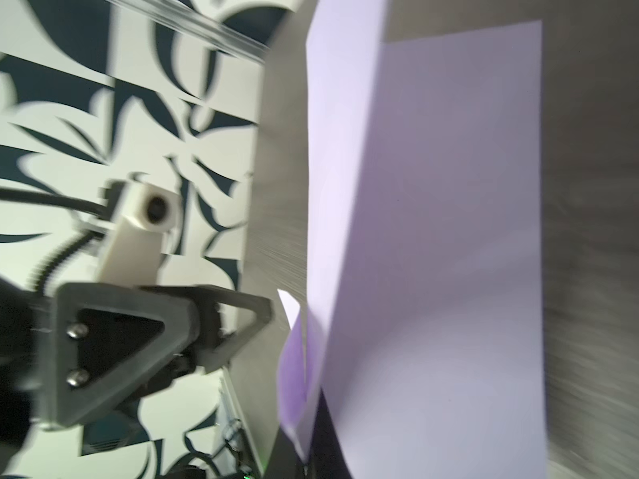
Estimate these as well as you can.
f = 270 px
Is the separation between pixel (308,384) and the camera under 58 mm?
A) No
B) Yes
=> A)
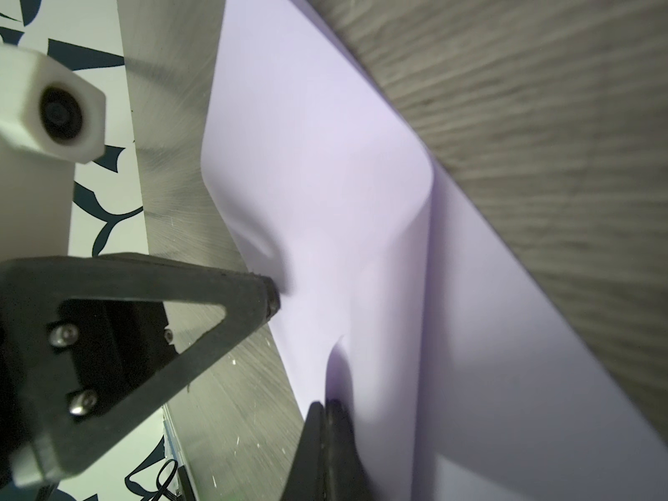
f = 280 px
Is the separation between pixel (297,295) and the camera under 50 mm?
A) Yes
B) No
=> B)
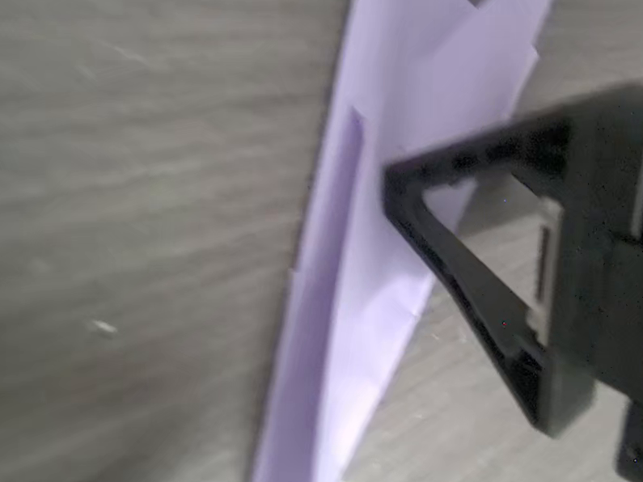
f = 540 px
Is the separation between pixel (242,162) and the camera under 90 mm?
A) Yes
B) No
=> B)
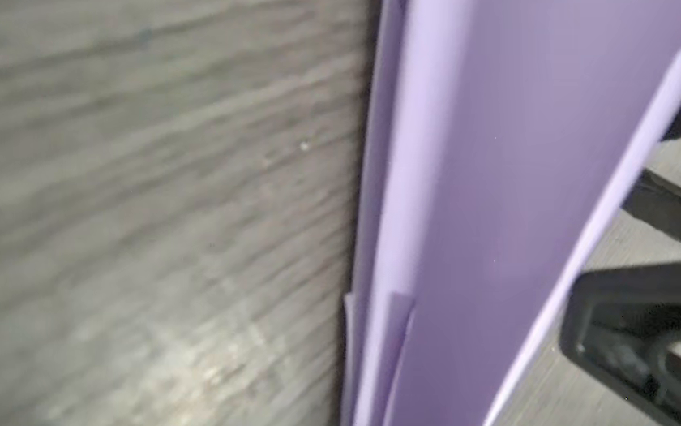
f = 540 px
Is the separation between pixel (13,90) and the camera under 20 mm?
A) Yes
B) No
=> B)
